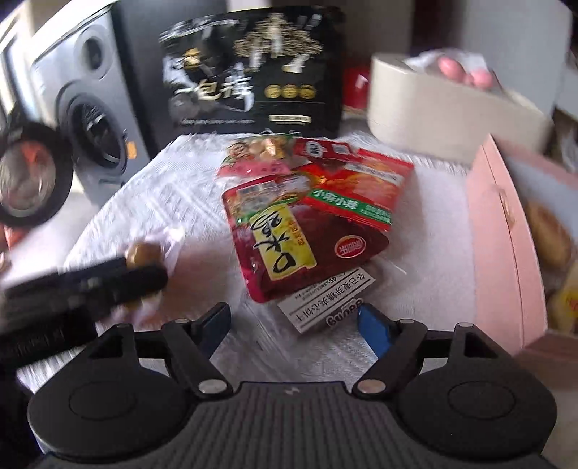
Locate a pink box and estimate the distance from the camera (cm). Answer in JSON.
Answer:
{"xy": [505, 252], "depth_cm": 13.1}

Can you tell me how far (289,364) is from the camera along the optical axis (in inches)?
5.43

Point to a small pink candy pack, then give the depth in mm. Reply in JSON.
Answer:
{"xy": [256, 157], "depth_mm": 245}

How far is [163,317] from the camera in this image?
6.23 inches

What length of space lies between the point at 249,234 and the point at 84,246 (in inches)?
6.84

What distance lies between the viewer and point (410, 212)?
0.212 metres

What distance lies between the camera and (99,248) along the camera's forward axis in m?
0.203

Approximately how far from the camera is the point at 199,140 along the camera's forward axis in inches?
12.28

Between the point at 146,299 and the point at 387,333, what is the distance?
0.135 meters

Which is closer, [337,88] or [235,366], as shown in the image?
[235,366]

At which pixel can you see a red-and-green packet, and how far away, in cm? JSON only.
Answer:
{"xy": [356, 187], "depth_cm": 20.0}

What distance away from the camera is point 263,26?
22.7 cm

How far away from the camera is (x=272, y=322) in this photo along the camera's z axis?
0.509ft

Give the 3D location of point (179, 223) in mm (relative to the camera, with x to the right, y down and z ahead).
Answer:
(-95, -17, 216)

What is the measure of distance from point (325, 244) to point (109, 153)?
3.510 feet

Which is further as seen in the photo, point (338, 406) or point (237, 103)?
point (237, 103)

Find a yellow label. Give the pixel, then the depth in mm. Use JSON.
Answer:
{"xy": [289, 242], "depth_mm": 174}

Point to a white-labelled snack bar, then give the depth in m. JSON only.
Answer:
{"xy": [326, 301], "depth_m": 0.156}

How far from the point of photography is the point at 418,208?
215 mm

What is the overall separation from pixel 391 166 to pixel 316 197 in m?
0.098

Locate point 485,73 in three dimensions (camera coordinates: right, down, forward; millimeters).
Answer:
(195, -171, 178)
